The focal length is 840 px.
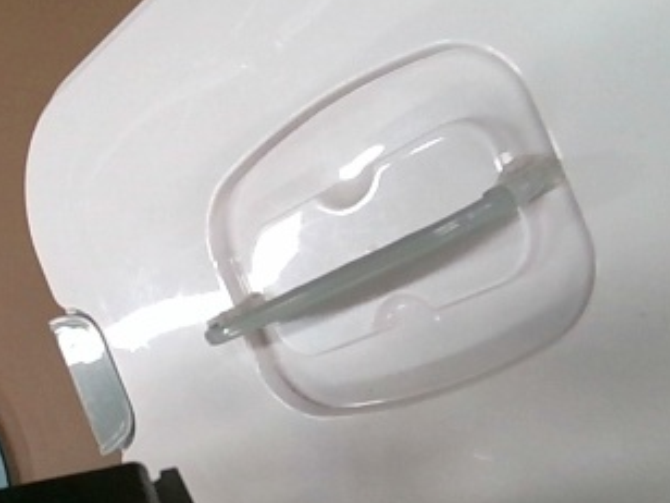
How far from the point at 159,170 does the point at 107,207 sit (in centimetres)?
3.3

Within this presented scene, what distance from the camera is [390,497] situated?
28.5cm

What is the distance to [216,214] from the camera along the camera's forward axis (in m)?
0.304

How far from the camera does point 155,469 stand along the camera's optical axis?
34.4 cm

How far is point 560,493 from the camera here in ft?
0.828

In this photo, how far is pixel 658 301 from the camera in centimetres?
22.9

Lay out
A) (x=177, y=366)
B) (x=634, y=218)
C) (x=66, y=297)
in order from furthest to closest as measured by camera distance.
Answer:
(x=66, y=297) → (x=177, y=366) → (x=634, y=218)

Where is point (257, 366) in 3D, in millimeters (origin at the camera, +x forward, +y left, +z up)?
(305, 28, -42)

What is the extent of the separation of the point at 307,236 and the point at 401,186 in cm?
3.8

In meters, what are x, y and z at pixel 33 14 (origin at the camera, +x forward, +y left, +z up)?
(0.567, 0.205, 0.162)

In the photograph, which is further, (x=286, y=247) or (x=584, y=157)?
(x=286, y=247)

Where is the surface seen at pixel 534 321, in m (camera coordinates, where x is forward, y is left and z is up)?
(0.249, -0.055, -0.020)

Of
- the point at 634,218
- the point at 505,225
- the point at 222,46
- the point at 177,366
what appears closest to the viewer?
the point at 634,218

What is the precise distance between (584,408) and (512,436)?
0.079ft

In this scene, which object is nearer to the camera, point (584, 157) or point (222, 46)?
point (584, 157)

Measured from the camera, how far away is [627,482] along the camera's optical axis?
24.1 centimetres

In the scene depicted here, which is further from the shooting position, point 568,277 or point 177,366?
point 177,366

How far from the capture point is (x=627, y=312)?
0.767 ft

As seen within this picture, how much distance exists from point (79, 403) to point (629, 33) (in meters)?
0.505

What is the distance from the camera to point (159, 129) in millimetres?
311

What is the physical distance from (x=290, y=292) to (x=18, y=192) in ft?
1.309

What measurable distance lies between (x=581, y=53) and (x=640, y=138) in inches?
1.03

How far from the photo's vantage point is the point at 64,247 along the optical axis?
35.2 centimetres
